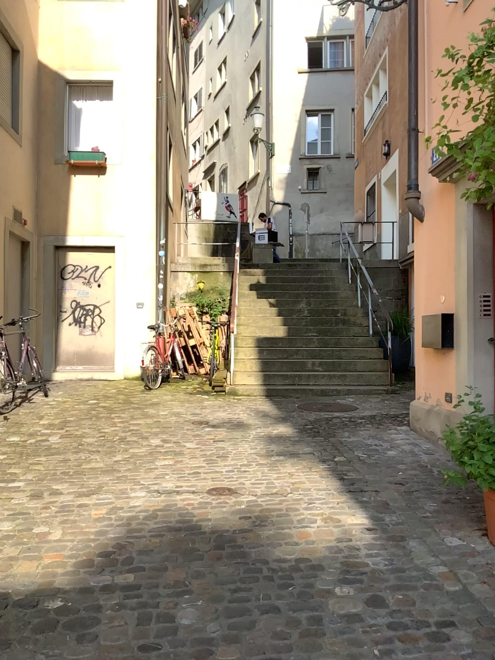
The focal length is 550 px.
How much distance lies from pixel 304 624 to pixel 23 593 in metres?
1.24

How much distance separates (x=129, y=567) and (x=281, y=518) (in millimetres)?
925

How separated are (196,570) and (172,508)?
0.80 m

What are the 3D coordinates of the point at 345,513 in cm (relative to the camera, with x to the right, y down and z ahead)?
(56, 107, 319)

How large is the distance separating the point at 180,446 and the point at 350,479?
1562mm

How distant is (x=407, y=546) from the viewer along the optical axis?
109 inches

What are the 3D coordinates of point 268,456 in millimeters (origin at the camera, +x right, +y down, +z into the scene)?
(155, 1013, 4340)

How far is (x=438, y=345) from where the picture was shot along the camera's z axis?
466cm

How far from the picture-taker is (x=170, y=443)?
475 centimetres

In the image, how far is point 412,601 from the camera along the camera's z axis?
7.49 feet

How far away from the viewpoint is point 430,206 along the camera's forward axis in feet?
15.4

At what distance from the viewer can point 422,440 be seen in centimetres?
466

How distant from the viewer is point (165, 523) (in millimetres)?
3104

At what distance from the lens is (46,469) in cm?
408

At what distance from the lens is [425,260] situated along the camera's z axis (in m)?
4.86

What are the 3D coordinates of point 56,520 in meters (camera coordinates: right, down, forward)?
(-1.10, 1.11, 3.15)

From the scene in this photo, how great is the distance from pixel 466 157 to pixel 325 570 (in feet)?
7.06
